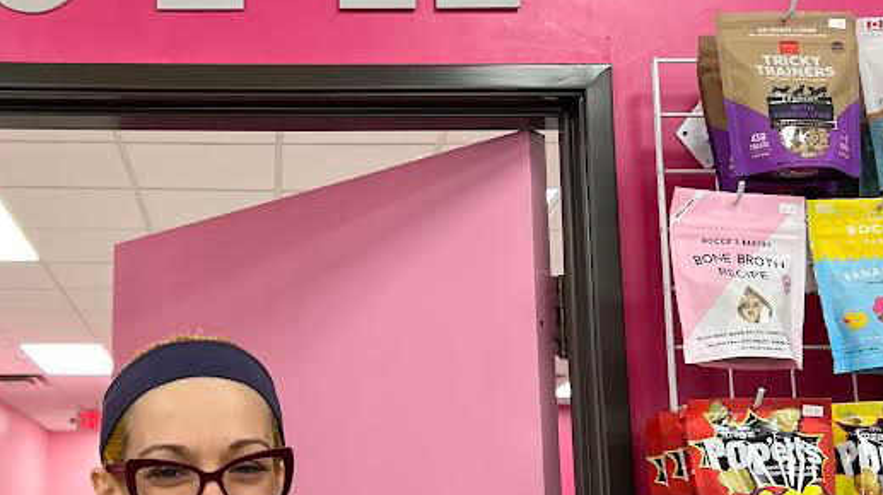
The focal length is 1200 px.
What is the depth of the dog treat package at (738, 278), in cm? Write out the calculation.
Edges: (737, 193), (737, 366)
True size ≈ 24.6 cm
Size in pixels = 366 - 193 = 173 px
Distance = focal length × true size / size in pixels = 1200 × 24.6 / 173 = 170.6 cm
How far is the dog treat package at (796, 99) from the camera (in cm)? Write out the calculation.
Edges: (787, 12), (787, 180)
True size ≈ 24.0 cm
Size in pixels = 180 - 12 = 168 px
Distance = focal length × true size / size in pixels = 1200 × 24.0 / 168 = 171.4 cm
